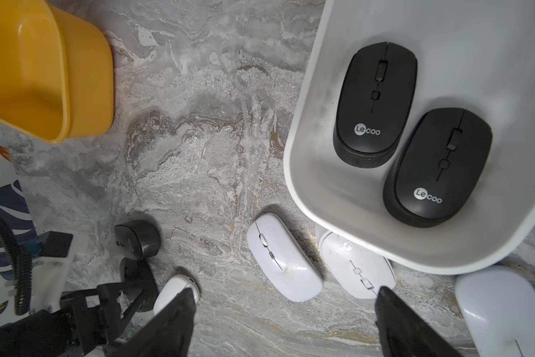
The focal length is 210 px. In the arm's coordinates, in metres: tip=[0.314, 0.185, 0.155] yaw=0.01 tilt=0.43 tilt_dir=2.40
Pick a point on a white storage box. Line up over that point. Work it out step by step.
White storage box: at (505, 54)
Going straight down, the gripper lands at: (320, 228)
Error right in the picture ≈ 0.134 m
Error up in the picture ≈ 0.131 m
Picture right, in the arm's axes = (cos(yaw), sin(yaw)) = (cos(0.01), sin(0.01)) = (1.000, 0.010)
Picture up, in the arm's axes = (-sin(yaw), cos(yaw)) = (-0.010, 1.000)
Move = error right × picture right + error up × picture up = 0.134 × (1.000, 0.010) + 0.131 × (-0.010, 1.000) = (0.133, 0.132) m
New position = tip + move = (0.314, 0.185) + (0.133, 0.132) = (0.447, 0.317) m
Distance to move = √(0.133² + 0.132²) = 0.187 m
Lined up already (within 0.02 m)? 0.187 ≥ 0.02, so no
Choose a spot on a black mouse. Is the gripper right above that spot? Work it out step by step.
Black mouse: at (433, 177)
Going straight down, the gripper lands at: (320, 228)
Error right in the picture ≈ 0.086 m
Error up in the picture ≈ 0.040 m
Picture right, in the arm's axes = (cos(yaw), sin(yaw)) = (cos(0.01), sin(0.01)) = (1.000, 0.010)
Picture up, in the arm's axes = (-sin(yaw), cos(yaw)) = (-0.010, 1.000)
Move = error right × picture right + error up × picture up = 0.086 × (1.000, 0.010) + 0.040 × (-0.010, 1.000) = (0.086, 0.041) m
New position = tip + move = (0.314, 0.185) + (0.086, 0.041) = (0.400, 0.226) m
Distance to move = √(0.086² + 0.041²) = 0.095 m
Lined up (within 0.02 m)? 0.095 ≥ 0.02, so no
